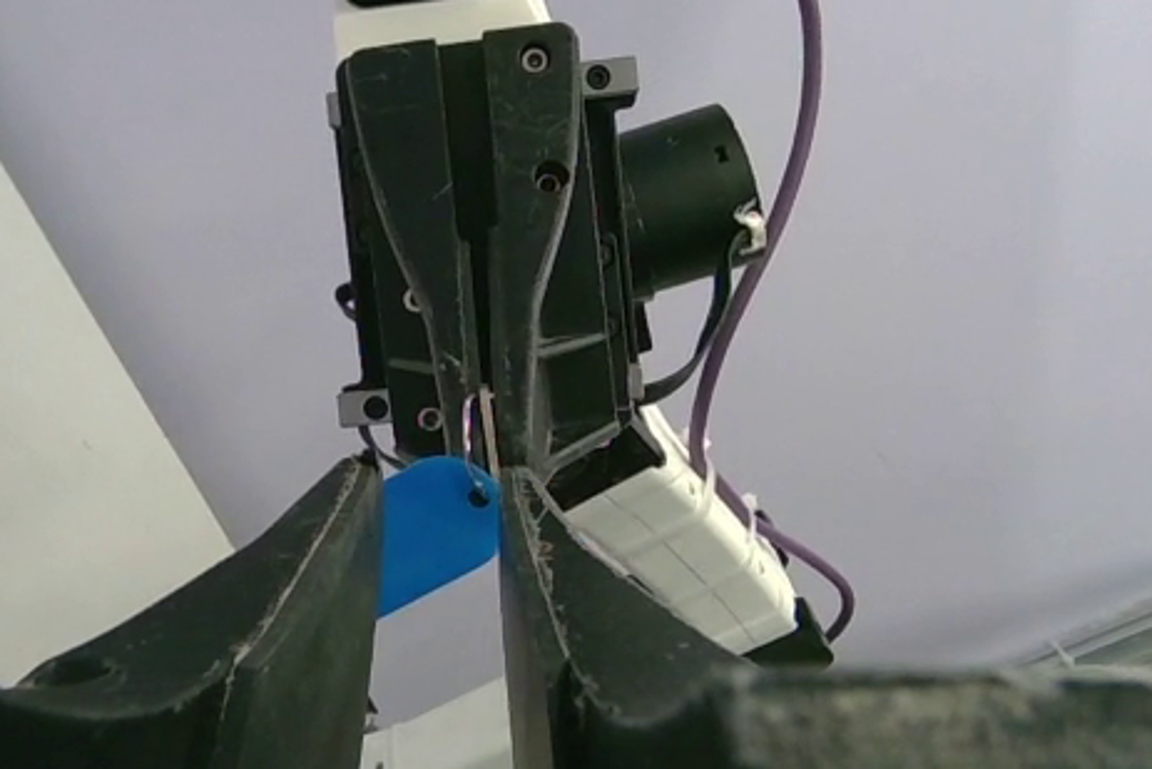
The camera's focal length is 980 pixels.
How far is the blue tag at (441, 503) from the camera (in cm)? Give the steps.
Actual size ≈ 2.2 cm
Edges: (438, 585), (443, 456)
Apparent size = √((443 − 438)² + (585 − 456)²) = 129 px
Depth = focal length × actual size ÷ apparent size = 980 × 2.2 ÷ 129 = 16.7 cm
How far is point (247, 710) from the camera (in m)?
0.065
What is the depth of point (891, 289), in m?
0.821
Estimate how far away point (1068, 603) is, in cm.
82.9
